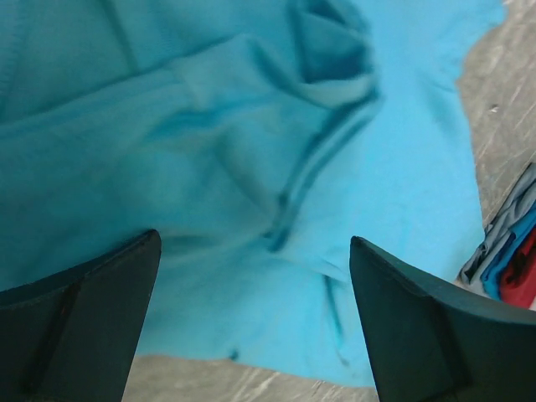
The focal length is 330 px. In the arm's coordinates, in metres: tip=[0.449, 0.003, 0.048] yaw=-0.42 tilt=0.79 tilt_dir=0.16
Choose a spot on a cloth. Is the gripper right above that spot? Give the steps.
Cloth: pixel (199, 121)
Spot straight below the gripper: (214, 213)
Offset right in the picture ≈ -0.005 m
Offset up in the picture ≈ 0.049 m
Picture right, in the arm's axes = (cos(yaw), sin(yaw)) = (cos(-0.42), sin(-0.42)) = (0.913, -0.408)
Picture up, in the arm's axes = (-sin(yaw), cos(yaw)) = (0.408, 0.913)
Move = offset right · picture right + offset up · picture up = -0.005 · (0.913, -0.408) + 0.049 · (0.408, 0.913) = (0.015, 0.047) m
Goal = tip + move = (0.449, 0.003) + (0.015, 0.047) = (0.464, 0.050) m
Distance to move = √(0.015² + 0.047²) = 0.049 m
Lined up (within 0.02 m)? 0.049 ≥ 0.02, so no
